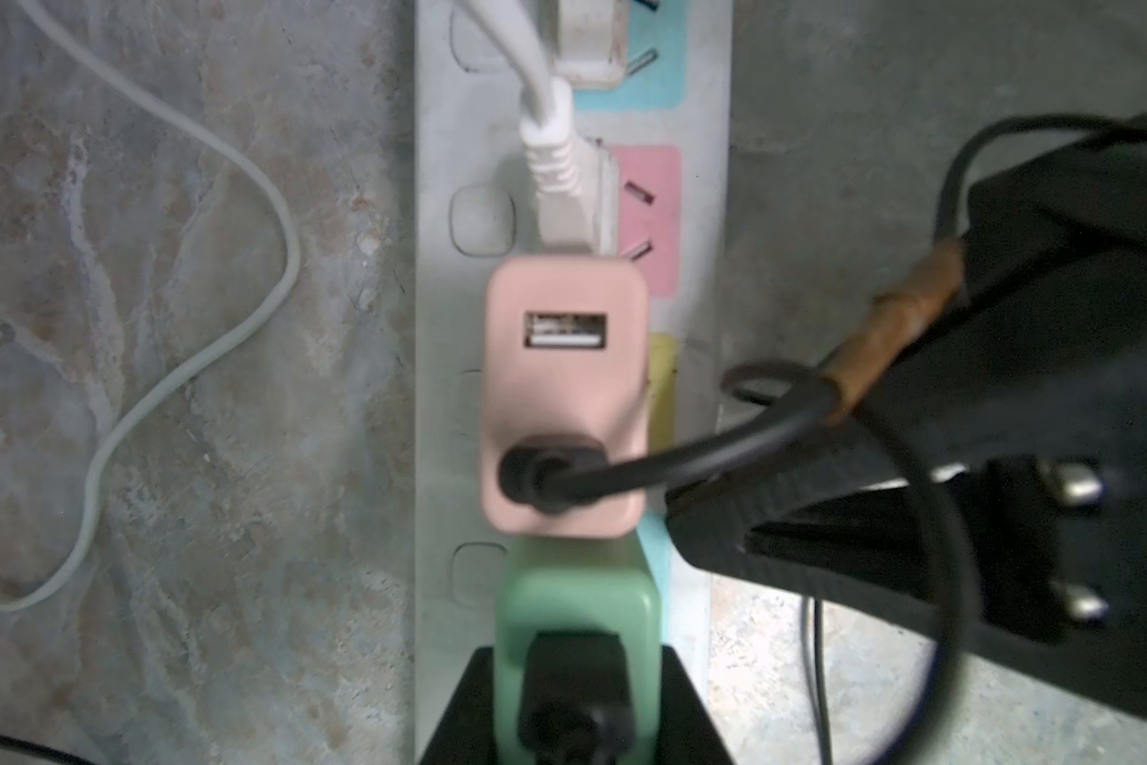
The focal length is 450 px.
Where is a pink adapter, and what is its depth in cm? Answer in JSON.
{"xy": [565, 352], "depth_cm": 6.8}
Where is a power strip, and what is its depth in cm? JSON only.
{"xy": [659, 119], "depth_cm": 11.7}
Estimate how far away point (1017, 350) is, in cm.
6.1
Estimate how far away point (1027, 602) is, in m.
0.076
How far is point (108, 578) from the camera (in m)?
0.153
